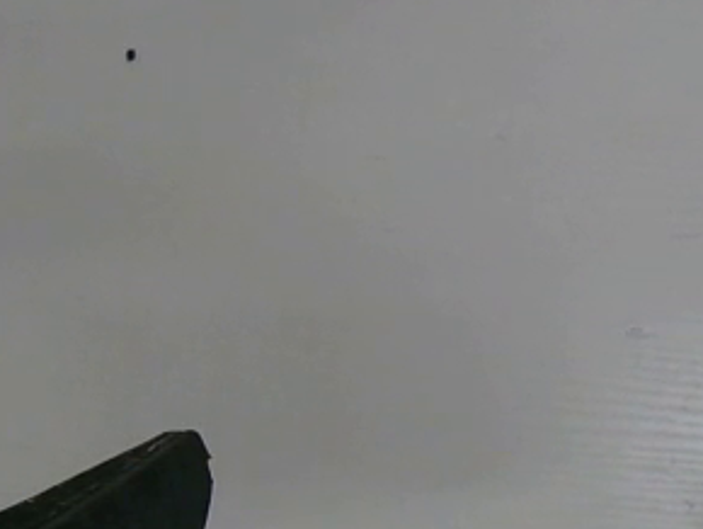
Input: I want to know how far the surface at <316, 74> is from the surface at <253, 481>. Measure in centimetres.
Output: approx. 13.4 cm
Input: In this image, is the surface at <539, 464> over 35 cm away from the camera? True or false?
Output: false
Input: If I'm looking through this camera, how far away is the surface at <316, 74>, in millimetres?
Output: approx. 325 mm
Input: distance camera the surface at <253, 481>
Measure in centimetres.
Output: approx. 28.3 cm
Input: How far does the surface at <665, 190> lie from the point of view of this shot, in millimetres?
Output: approx. 295 mm
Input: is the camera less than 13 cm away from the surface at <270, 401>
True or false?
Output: false
